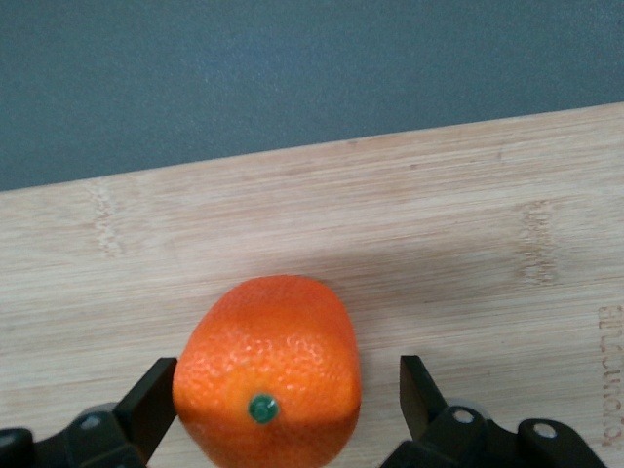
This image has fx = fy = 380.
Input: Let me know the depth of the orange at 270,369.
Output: 11.1 cm
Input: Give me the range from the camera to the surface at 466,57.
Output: 16.2 cm
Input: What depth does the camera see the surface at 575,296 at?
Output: 16.3 cm
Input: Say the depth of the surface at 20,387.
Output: 17.7 cm
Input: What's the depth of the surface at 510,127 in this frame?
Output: 15.4 cm
